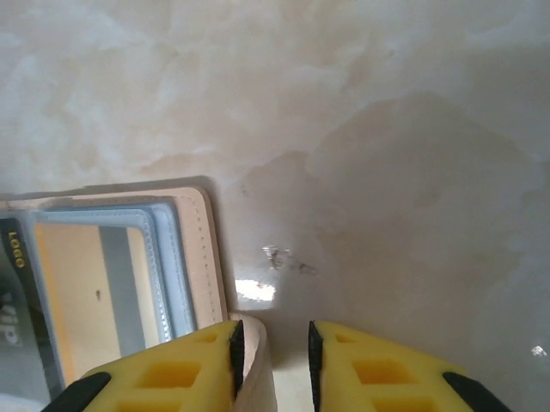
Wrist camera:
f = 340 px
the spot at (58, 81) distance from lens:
120 millimeters
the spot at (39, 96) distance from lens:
125 millimeters
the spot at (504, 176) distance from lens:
72 millimeters
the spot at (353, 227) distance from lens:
87 millimeters
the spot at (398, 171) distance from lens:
80 millimeters
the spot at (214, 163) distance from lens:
100 millimeters
